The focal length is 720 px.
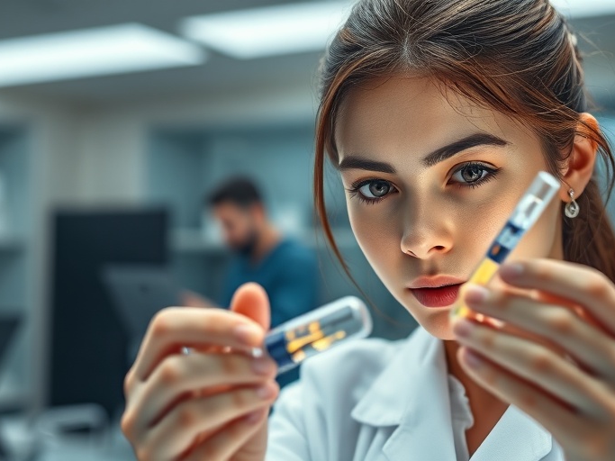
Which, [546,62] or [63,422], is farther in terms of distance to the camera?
[63,422]

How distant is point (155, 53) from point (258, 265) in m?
1.60

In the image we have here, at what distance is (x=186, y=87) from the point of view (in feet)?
16.6

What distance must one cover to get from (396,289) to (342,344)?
0.33m

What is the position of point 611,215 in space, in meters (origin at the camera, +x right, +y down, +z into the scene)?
(0.52, -0.03, 1.22)

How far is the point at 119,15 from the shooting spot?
3.57 meters

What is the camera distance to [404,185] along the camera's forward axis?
79 centimetres

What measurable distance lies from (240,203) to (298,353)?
3139 mm

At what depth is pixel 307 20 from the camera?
370 centimetres

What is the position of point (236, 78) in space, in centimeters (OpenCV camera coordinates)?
(-48, -102, 483)

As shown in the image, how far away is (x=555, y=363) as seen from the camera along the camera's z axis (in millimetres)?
528

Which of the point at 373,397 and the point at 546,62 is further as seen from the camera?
the point at 373,397

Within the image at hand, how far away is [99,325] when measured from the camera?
16.6ft

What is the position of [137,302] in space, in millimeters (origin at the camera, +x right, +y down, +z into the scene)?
(-629, 268, 2648)

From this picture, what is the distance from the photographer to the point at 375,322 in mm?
4252

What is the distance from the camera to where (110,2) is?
11.1ft

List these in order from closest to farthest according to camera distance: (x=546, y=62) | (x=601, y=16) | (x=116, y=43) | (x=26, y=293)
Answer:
1. (x=546, y=62)
2. (x=601, y=16)
3. (x=116, y=43)
4. (x=26, y=293)

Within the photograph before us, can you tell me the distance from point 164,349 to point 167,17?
10.4 feet

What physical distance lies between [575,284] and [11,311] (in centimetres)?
501

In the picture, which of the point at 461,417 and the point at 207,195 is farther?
the point at 207,195

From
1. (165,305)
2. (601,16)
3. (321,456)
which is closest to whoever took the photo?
(321,456)

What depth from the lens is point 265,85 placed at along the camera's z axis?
16.3ft

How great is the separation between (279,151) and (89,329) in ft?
6.08
